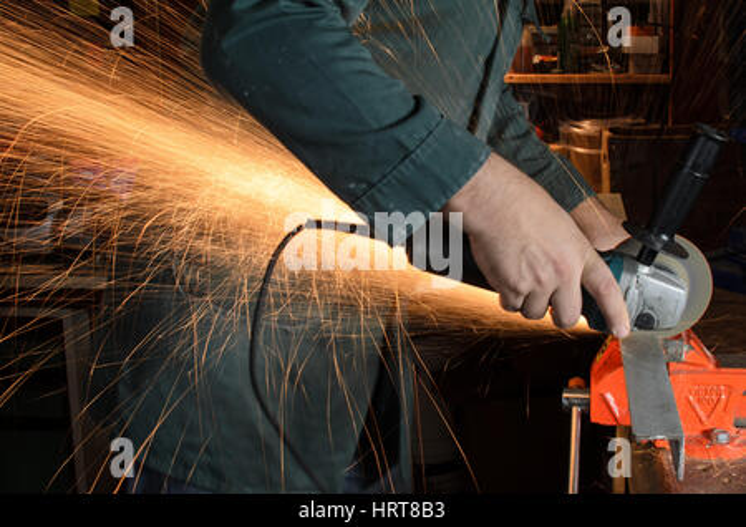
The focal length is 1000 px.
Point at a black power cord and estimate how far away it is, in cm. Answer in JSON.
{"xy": [259, 319], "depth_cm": 118.8}
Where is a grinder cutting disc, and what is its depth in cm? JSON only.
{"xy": [690, 277], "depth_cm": 108.1}
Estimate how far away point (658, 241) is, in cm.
102.0
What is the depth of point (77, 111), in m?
1.515
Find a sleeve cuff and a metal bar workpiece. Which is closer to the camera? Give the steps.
Sleeve cuff: pixel (423, 181), depth ≈ 93.8 cm
Metal bar workpiece: pixel (652, 395), depth ≈ 108.9 cm
Depths: 93.8 < 108.9
Answer: sleeve cuff
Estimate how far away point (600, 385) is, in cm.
116.5
